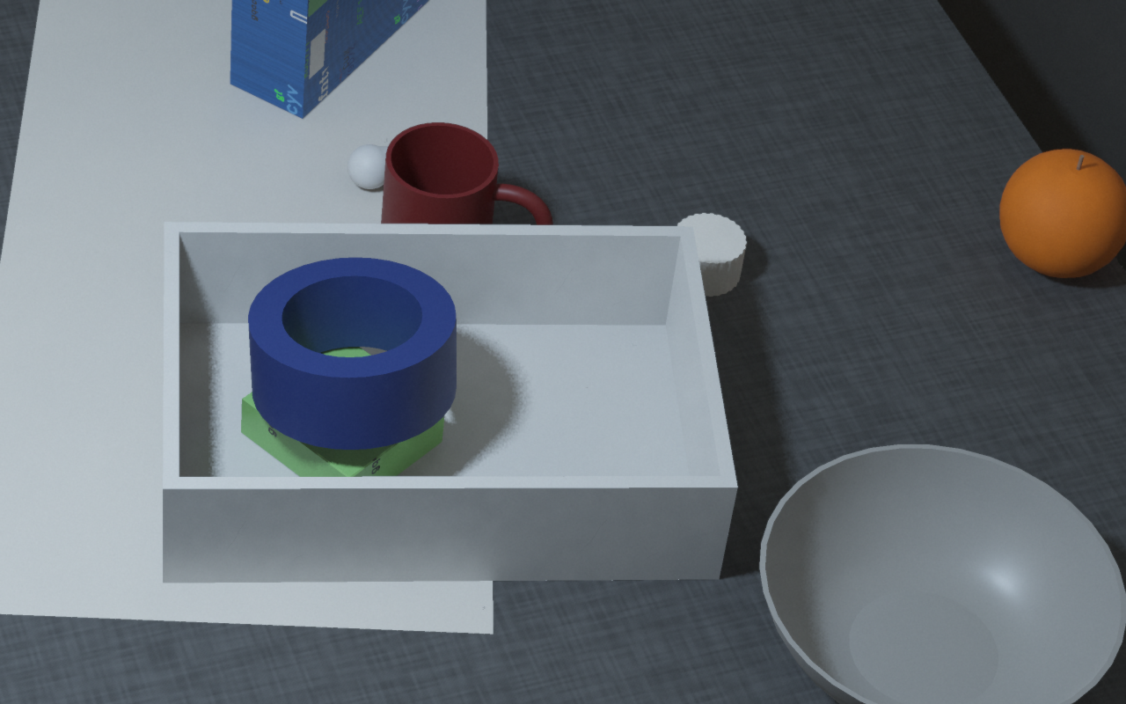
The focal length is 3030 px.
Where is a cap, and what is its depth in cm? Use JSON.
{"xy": [718, 251], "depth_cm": 179.1}
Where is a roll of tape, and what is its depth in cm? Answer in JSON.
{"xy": [360, 385], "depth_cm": 159.7}
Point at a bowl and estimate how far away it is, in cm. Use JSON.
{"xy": [940, 582], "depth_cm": 165.4}
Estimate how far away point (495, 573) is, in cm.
162.8
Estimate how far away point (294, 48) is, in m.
1.844
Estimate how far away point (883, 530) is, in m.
1.656
